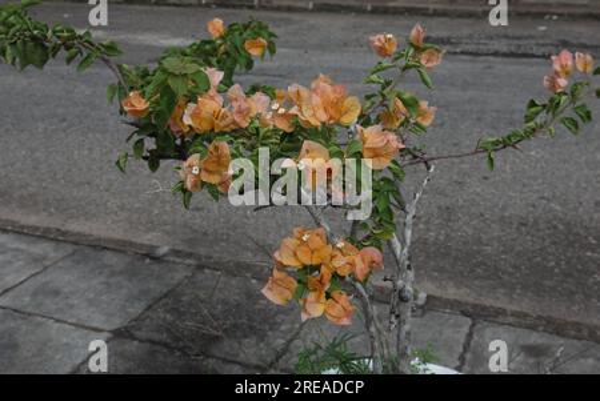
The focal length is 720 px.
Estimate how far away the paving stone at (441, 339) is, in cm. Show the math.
Endpoints: (412, 326), (465, 341)
True size ≈ 26.9 cm
Size in pixels = √((465 − 412)² + (341 − 326)²) = 55 px
Depth = focal length × true size ÷ size in pixels = 720 × 26.9 ÷ 55 = 352.1 cm
